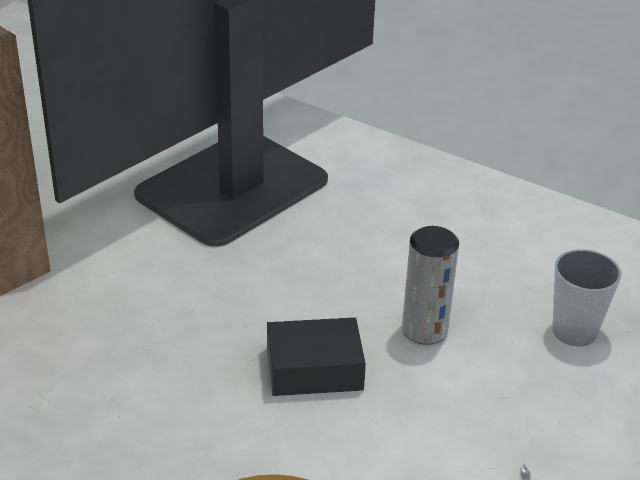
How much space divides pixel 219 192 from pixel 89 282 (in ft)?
0.74

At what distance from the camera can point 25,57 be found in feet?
5.92

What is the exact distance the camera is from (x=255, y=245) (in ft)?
4.76

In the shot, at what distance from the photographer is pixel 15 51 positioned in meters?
1.22

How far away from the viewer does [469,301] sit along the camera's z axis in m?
1.38

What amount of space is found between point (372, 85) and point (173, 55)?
2.32m

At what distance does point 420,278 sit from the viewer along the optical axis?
1.26 meters

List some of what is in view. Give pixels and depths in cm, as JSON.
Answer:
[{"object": "can", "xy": [429, 284], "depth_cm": 125.6}, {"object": "box", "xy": [315, 356], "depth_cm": 123.7}]

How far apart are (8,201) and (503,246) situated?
1.971ft

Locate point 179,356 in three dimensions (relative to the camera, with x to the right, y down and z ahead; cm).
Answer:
(-15.5, 12.9, 129.0)

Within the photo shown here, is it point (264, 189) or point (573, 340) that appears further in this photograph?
point (264, 189)

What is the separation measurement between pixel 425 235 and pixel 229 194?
34.6cm

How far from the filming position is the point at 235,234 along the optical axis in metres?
1.45

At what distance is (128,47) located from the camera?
1.29 m

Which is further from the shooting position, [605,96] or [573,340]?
[605,96]

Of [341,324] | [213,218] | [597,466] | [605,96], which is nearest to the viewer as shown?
[597,466]

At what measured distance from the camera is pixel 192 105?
4.622 feet

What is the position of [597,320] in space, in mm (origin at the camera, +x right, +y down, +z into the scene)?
(307, 89, 1294)
